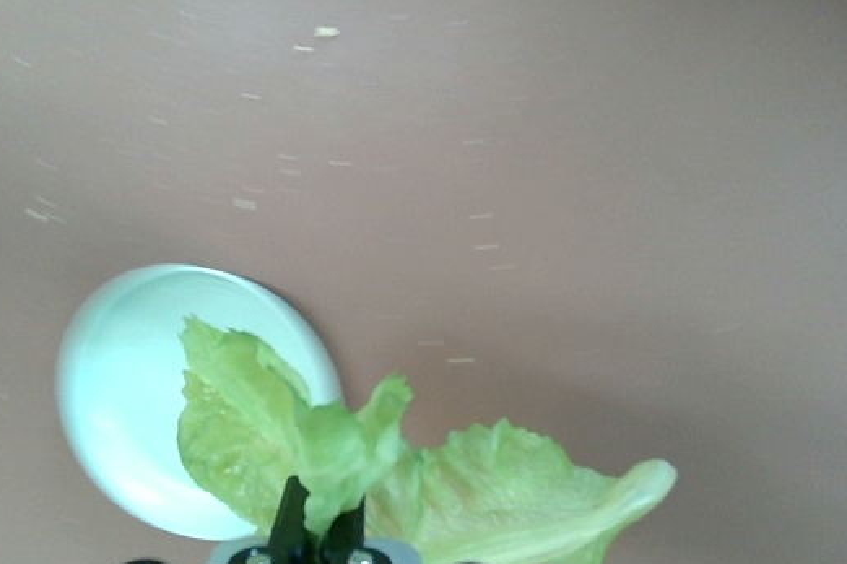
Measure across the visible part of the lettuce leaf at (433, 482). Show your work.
Real size ≈ 13.0 cm
Edges: (184, 409), (615, 536)
Size in the image = sqrt((615 - 184)^2 + (536 - 409)^2) = 449 px
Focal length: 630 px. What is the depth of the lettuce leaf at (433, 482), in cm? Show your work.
Distance from the camera = focal length * real size / size in the image = 630 * 13.0 / 449 = 18.2 cm
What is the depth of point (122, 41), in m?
0.420
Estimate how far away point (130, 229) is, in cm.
44.4
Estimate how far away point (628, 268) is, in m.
0.390
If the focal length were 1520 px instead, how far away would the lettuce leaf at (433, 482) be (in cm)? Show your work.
Distance from the camera = focal length * real size / size in the image = 1520 * 13.0 / 449 = 44.0 cm
